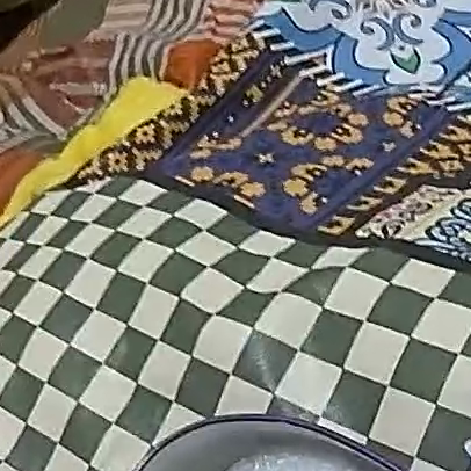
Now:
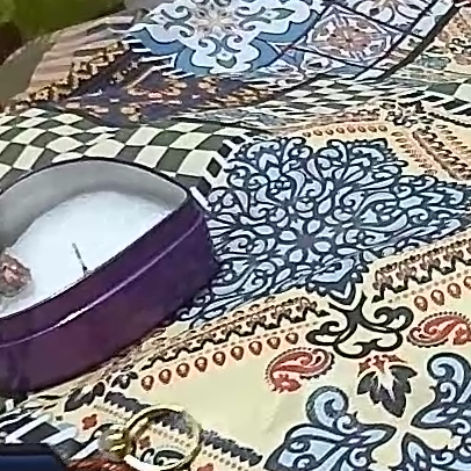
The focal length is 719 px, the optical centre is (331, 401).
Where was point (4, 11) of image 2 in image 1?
out of view
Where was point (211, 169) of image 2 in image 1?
out of view
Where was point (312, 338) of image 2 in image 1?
out of view
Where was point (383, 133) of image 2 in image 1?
out of view
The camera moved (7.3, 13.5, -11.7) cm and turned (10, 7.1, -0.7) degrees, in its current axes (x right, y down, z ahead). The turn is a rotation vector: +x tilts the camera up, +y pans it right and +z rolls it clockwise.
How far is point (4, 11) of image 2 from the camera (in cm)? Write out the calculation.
Match in image 1: out of view, so can't triangulate
Depth ≈ 129.9 cm
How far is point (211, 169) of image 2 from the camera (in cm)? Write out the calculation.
Match in image 1: out of view, so can't triangulate
Depth ≈ 29.7 cm
